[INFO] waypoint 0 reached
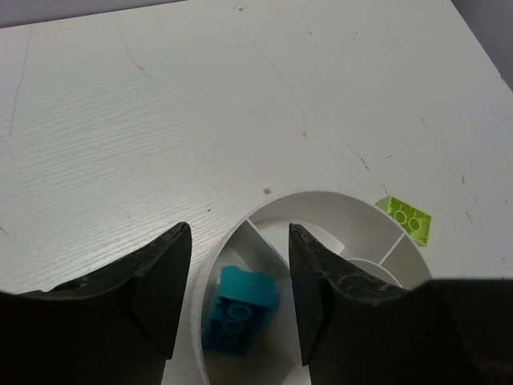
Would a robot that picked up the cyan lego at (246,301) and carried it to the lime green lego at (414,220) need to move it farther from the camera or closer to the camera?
Farther.

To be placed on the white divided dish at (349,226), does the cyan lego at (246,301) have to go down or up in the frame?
Up.

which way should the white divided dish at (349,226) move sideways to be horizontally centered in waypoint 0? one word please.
Left.

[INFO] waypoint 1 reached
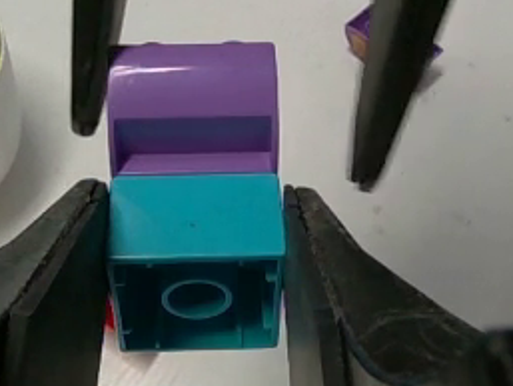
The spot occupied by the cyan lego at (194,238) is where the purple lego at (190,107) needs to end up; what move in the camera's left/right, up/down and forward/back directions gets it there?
Right 0.001 m, down 0.023 m, back 0.010 m.

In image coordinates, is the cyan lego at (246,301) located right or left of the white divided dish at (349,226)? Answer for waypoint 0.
Left.

